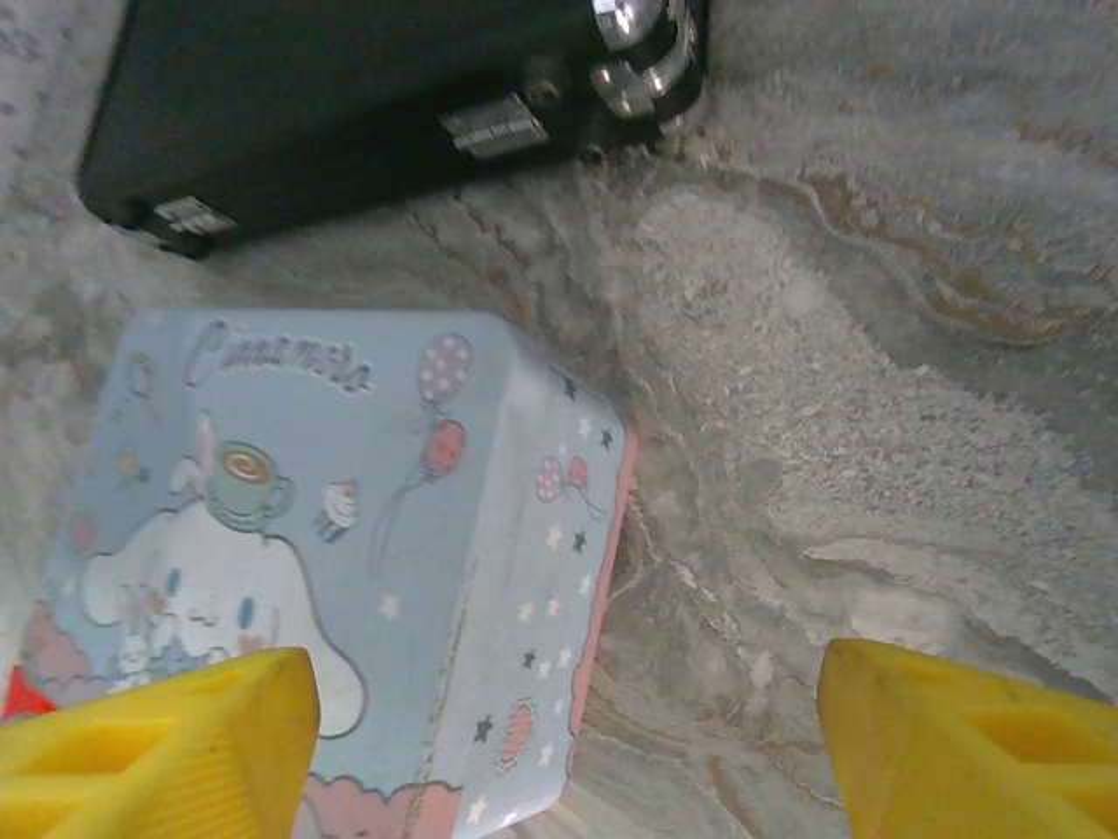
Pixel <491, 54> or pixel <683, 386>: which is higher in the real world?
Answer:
Pixel <491, 54>
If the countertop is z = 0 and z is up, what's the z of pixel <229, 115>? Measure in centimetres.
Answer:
About 6.5 cm
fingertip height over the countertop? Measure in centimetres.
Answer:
About 10.6 cm
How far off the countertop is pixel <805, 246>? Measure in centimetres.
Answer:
About 0.0 cm
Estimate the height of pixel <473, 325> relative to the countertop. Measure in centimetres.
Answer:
About 7.7 cm
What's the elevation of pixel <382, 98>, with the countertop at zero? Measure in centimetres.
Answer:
About 6.1 cm
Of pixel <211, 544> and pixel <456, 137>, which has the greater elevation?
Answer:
Pixel <211, 544>
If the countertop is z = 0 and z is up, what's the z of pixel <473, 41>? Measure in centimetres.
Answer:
About 6.4 cm
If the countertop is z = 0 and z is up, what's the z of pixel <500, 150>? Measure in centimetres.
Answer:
About 2.6 cm
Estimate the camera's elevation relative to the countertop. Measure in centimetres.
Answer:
About 19.3 cm
